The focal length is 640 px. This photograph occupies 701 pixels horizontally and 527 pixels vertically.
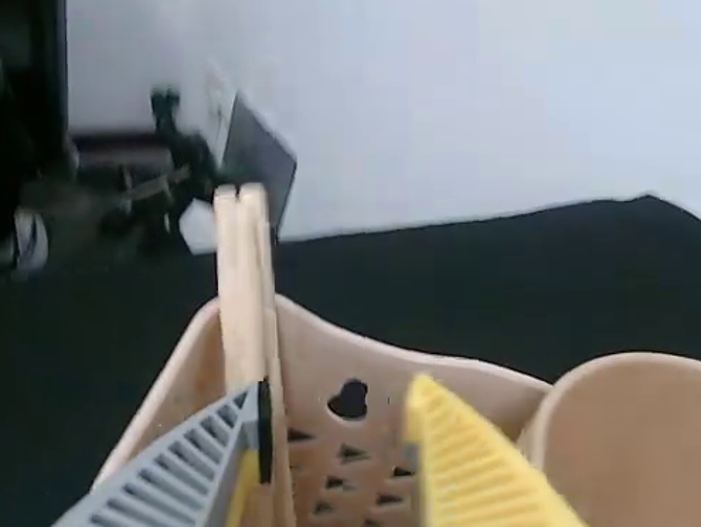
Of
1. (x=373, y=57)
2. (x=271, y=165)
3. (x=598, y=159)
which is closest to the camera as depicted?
(x=598, y=159)

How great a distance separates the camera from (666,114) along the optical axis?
1.980 feet

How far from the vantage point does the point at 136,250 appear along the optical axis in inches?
53.00

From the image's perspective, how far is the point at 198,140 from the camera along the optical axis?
1471mm

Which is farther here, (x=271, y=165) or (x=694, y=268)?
(x=271, y=165)

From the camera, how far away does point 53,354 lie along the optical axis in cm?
31.3

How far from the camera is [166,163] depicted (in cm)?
159.8

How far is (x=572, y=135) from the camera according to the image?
68.3 centimetres

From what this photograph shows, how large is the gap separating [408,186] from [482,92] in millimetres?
177

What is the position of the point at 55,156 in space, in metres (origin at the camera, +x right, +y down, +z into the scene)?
(-0.716, -0.261, 1.531)

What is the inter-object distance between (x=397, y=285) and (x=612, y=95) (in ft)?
1.18

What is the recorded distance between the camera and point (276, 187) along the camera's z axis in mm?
1212

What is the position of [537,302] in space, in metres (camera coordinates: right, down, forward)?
(0.123, 0.026, 0.435)

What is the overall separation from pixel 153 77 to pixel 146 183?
0.844 ft

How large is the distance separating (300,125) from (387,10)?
0.932 ft

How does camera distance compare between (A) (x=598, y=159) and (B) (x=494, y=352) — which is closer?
(B) (x=494, y=352)

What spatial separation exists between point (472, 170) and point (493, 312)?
1.366 feet

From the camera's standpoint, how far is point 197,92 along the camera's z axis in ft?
4.79

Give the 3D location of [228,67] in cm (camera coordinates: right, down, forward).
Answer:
(-24.7, -39.7, 130.2)

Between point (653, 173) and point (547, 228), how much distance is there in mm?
177

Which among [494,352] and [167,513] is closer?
[167,513]

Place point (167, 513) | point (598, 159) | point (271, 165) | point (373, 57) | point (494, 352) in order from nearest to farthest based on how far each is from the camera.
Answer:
point (167, 513) → point (494, 352) → point (598, 159) → point (373, 57) → point (271, 165)

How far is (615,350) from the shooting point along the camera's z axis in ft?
1.36
